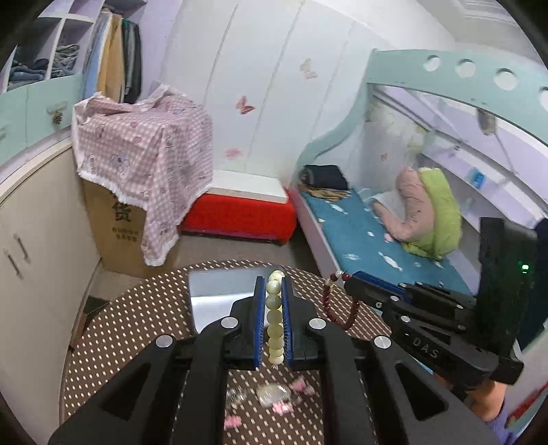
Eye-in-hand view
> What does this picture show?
It shows a black robotic gripper in a bedroom-like space with a bed, hanging clothes, draped cloth and a dark dotted surface.
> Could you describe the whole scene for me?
A black robotic gripper reaches in from the right over a dark surface covered in a light dotted pattern, with a white box-like object near the middle. Behind it are a pale pink patterned cloth draped over something brown, a red box-like object, and a bed with pink and green cushions. Clothes hang and lie folded in an open wardrobe at the upper left.
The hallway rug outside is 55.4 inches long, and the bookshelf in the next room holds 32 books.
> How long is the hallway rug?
55.4 inches
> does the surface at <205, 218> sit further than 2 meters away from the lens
no
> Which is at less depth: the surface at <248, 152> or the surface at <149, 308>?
the surface at <149, 308>
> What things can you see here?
Gripper, patterned cloths, white box-like object, red box-like object, bed, cushions, clothes
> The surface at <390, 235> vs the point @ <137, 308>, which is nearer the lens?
the point @ <137, 308>
